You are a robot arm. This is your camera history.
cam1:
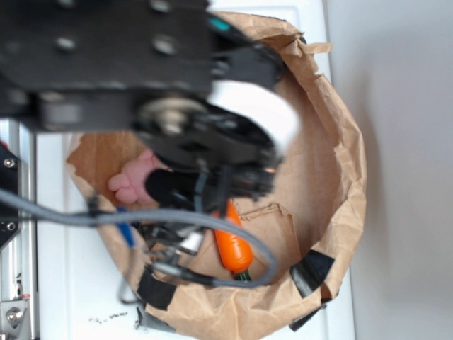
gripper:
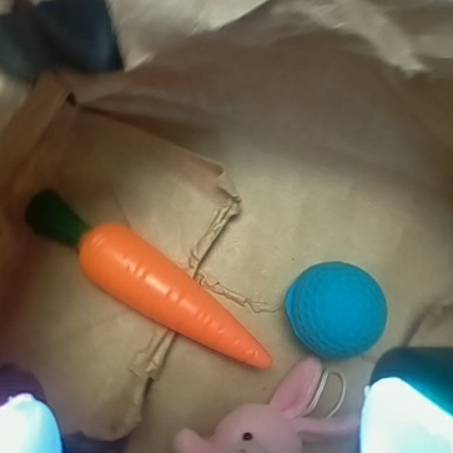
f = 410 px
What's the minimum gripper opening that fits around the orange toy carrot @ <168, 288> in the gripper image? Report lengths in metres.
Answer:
Approx. 0.026 m.
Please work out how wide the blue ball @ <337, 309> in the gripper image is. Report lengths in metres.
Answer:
Approx. 0.041 m.
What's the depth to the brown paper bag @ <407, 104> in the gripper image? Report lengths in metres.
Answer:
Approx. 0.149 m.
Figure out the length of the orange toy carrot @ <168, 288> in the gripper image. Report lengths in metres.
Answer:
Approx. 0.127 m.
